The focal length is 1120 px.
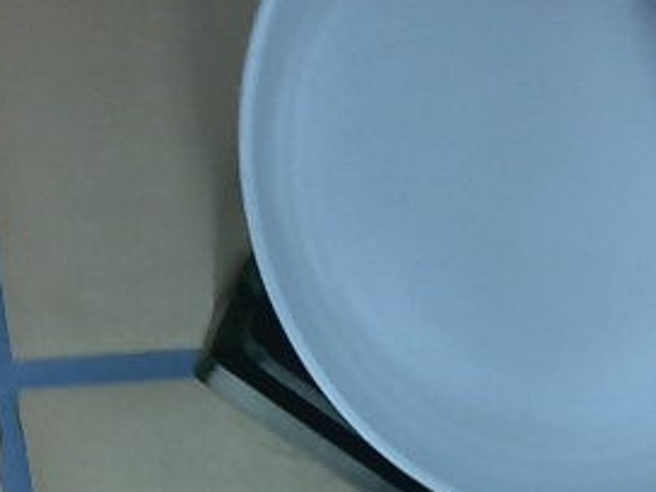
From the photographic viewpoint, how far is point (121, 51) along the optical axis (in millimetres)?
351

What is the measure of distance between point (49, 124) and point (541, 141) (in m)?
0.15

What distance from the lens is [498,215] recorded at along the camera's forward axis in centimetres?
34.3

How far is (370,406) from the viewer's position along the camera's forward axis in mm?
306

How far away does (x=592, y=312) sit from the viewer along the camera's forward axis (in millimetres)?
346

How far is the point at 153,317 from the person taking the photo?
363 millimetres

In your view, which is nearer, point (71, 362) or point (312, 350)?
point (312, 350)

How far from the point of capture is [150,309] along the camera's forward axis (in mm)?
363

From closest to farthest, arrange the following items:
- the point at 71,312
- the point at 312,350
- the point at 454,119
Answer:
1. the point at 312,350
2. the point at 454,119
3. the point at 71,312

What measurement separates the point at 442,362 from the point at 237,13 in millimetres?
122

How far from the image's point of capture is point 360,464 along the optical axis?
29.4 centimetres

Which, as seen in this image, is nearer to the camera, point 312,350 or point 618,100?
point 312,350

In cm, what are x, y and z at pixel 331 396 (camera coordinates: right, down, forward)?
(0.1, 4.0, 29.3)

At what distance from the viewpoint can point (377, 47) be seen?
0.33m

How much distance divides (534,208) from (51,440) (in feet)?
0.57

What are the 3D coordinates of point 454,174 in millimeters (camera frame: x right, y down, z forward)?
(38, -21, 340)

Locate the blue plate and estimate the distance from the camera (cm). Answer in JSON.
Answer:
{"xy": [572, 191], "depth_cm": 34.5}

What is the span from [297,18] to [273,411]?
10.6cm
